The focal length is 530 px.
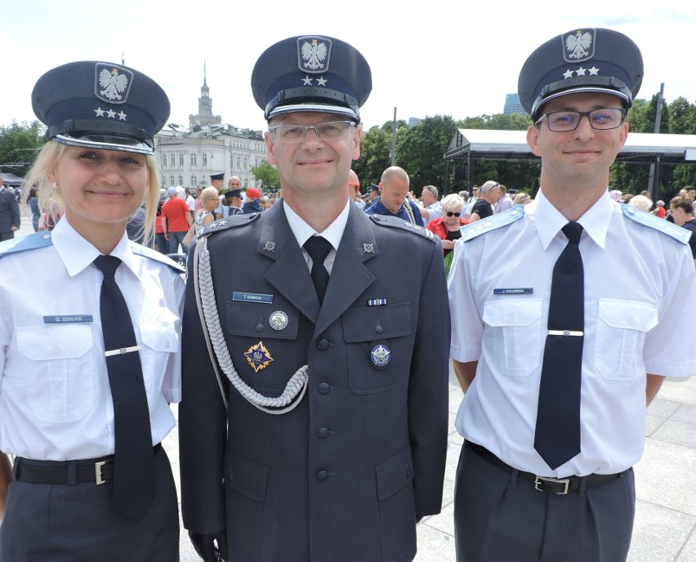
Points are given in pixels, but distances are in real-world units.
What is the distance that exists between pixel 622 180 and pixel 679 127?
26.7 ft

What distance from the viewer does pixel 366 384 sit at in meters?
1.75

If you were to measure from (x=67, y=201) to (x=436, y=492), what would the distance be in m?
1.63

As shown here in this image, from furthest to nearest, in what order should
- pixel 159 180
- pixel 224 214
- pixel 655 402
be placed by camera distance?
pixel 224 214
pixel 655 402
pixel 159 180

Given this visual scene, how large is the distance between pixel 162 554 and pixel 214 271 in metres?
0.97

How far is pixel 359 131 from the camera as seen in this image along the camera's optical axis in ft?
6.37

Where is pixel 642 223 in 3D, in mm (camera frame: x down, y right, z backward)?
(-206, 1054, -1907)

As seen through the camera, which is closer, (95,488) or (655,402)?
(95,488)

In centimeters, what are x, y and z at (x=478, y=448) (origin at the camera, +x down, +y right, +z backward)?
(63, 49, -199)

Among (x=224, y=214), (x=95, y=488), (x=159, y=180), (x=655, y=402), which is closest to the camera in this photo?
(x=95, y=488)

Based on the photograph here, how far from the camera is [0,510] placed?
183 cm

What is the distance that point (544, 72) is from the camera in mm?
1981

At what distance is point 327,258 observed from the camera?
1844 millimetres

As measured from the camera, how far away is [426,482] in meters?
1.94

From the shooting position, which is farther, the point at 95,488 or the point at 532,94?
the point at 532,94

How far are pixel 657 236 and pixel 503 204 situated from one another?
1020cm

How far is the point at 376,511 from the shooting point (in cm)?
178

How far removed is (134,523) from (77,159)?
1.17m

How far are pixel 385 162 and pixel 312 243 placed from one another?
5267 centimetres

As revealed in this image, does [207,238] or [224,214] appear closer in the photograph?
[207,238]

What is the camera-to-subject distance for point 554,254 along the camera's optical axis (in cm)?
190

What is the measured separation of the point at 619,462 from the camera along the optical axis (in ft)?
5.89

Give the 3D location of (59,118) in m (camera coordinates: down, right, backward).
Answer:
(-0.53, -0.95, -1.75)
